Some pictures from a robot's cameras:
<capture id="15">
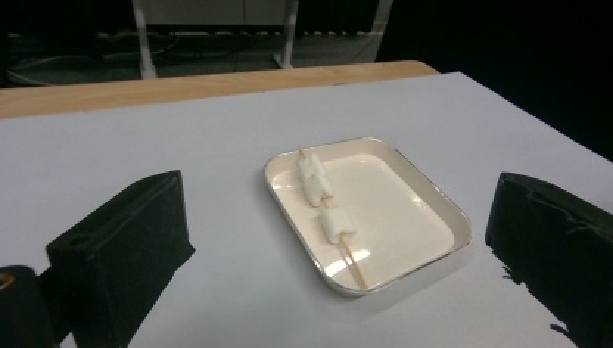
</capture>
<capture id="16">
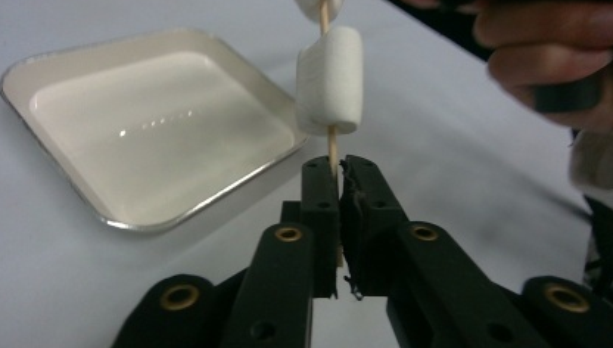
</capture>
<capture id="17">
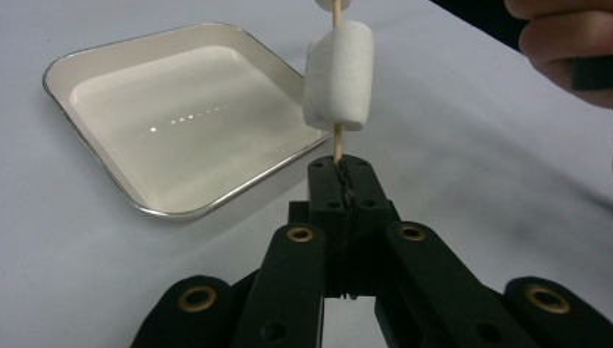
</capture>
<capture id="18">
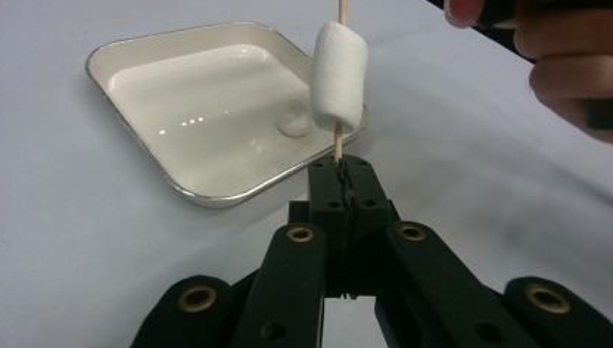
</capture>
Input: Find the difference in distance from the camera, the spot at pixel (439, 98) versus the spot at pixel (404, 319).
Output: approx. 243 mm
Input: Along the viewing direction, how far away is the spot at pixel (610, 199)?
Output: approx. 270 mm
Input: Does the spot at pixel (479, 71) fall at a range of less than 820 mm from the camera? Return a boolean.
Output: true
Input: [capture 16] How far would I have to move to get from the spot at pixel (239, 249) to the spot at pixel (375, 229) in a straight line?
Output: approx. 121 mm
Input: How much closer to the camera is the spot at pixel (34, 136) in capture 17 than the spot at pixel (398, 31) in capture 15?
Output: 1142 mm
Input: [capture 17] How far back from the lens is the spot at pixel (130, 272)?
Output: approx. 155 mm
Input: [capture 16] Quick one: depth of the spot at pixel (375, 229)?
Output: approx. 76 mm
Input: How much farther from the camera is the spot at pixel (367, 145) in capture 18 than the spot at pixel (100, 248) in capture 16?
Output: 79 mm
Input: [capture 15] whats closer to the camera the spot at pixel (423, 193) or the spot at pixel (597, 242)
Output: the spot at pixel (597, 242)
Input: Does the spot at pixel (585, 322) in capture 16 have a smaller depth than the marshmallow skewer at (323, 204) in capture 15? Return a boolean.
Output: true
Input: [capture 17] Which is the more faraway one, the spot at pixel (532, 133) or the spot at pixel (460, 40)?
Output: the spot at pixel (460, 40)
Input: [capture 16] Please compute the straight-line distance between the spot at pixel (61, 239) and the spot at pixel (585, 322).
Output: approx. 198 mm
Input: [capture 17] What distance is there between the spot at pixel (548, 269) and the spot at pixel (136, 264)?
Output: approx. 251 mm
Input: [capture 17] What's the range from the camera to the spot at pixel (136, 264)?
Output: approx. 158 mm
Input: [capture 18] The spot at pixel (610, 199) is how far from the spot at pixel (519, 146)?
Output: approx. 82 mm
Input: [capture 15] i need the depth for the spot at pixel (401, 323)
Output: approx. 219 mm
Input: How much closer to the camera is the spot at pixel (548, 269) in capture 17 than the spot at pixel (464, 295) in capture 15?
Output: 33 mm
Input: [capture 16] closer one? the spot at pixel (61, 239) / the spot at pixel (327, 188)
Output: the spot at pixel (327, 188)
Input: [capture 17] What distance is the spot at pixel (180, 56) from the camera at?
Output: approx. 259 mm
